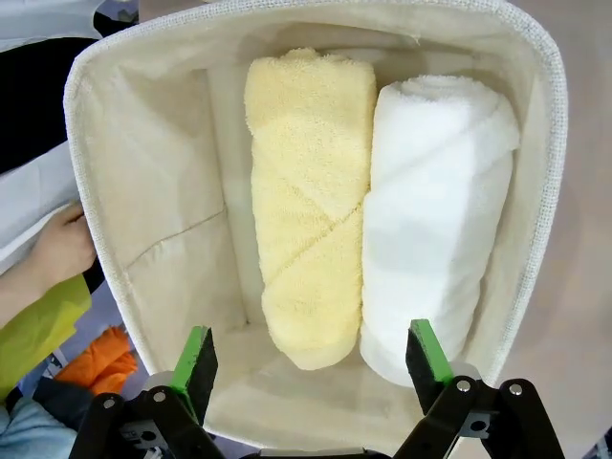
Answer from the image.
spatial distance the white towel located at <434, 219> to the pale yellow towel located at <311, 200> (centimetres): 7.2
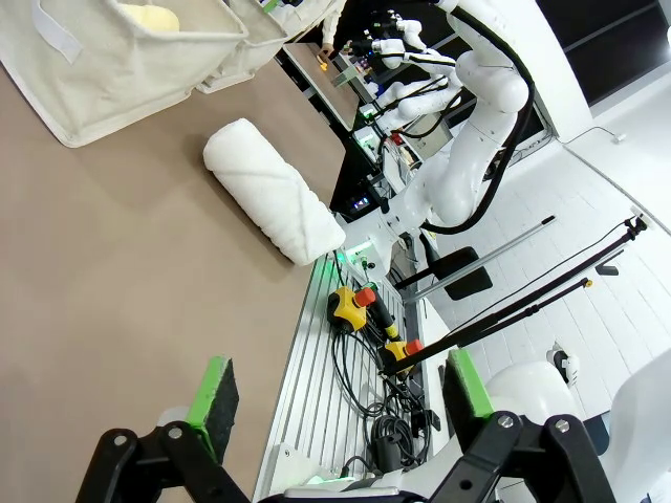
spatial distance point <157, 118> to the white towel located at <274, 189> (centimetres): 17.8
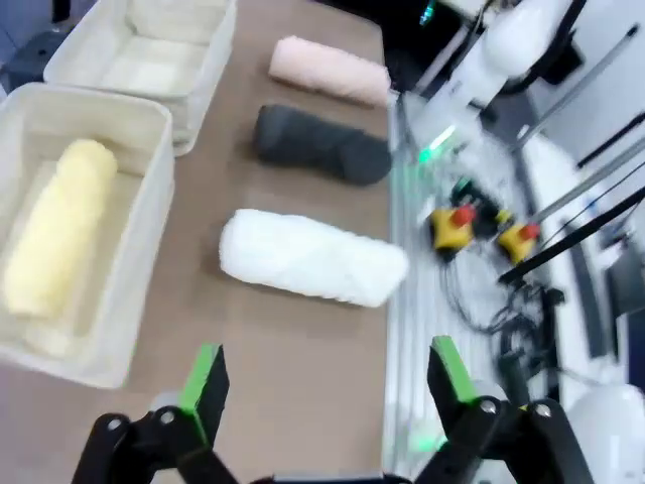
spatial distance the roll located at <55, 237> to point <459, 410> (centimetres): 39.6
